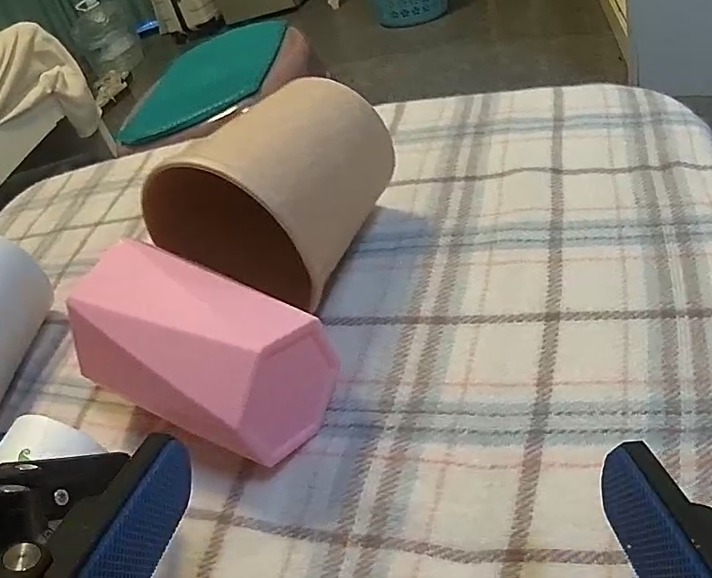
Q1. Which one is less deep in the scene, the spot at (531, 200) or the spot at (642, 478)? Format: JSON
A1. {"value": "spot at (642, 478)"}

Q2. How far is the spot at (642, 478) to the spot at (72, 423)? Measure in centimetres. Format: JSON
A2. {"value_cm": 24.4}

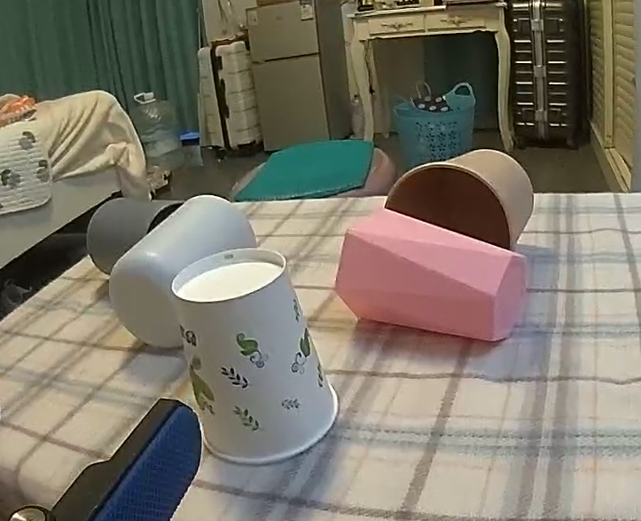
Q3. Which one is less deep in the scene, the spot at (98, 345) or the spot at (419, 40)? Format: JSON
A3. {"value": "spot at (98, 345)"}

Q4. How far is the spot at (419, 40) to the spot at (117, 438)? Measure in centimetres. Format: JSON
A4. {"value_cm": 268.7}

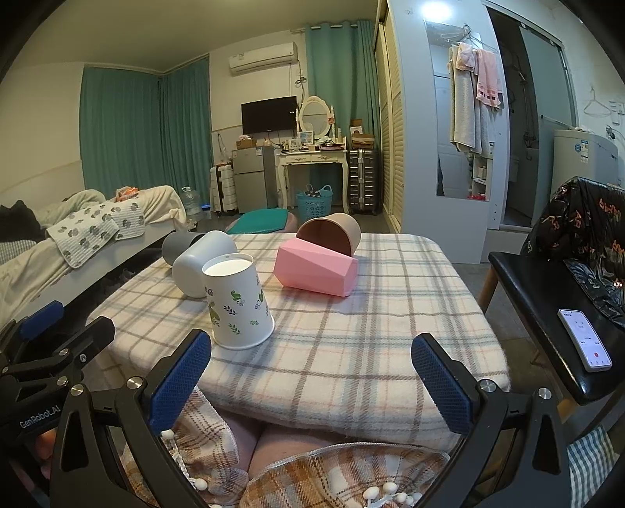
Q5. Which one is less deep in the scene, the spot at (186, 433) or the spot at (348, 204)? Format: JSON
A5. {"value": "spot at (186, 433)"}

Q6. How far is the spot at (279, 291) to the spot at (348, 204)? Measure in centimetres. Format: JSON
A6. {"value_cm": 235.3}

